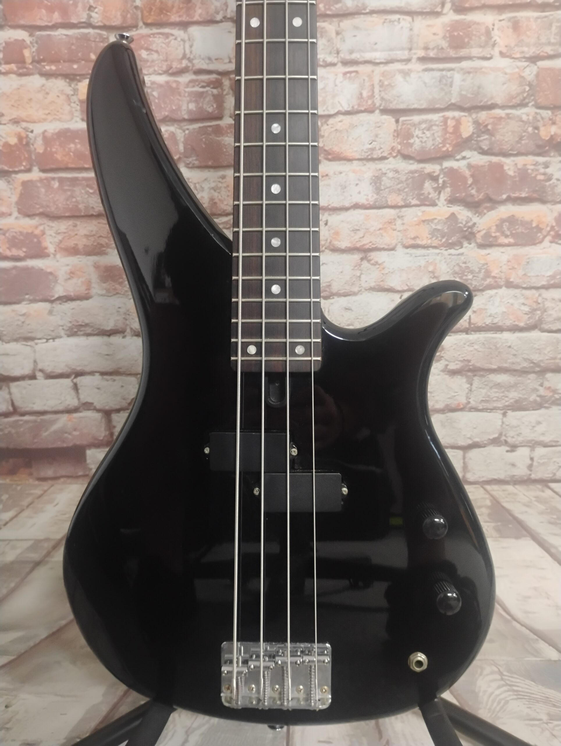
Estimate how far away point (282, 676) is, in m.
0.435
